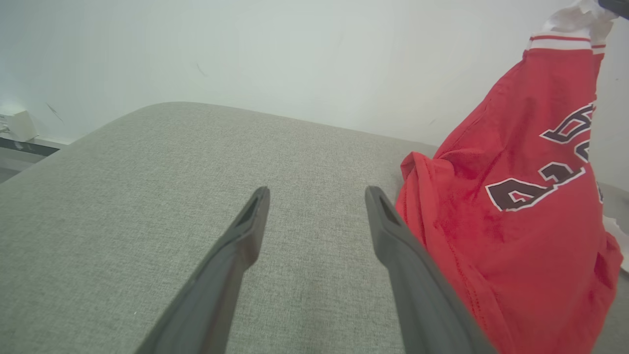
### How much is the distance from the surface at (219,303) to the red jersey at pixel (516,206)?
about 10.7 inches

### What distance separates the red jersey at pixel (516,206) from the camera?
about 8.9 inches

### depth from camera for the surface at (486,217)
about 9.4 inches

